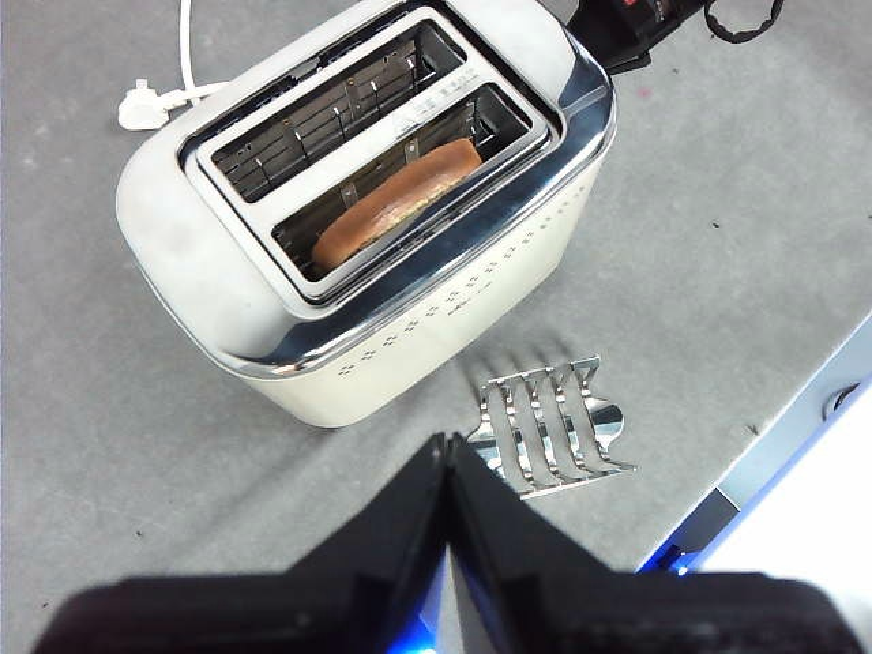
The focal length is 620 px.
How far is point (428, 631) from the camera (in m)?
0.098
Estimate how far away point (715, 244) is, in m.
0.490
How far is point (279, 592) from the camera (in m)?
0.055
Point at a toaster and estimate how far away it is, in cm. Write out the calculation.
Position in the image: (409, 314)
Edges: (185, 332), (578, 42)
Apparent span = sqrt((578 - 185)**2 + (332 - 42)**2) = 488 px
True span ~ 24.5 cm
Depth = focal length * true span / apparent span = 620 * 24.5 / 488 = 31.1 cm
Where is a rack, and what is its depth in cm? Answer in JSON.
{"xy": [552, 421], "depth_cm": 44.6}
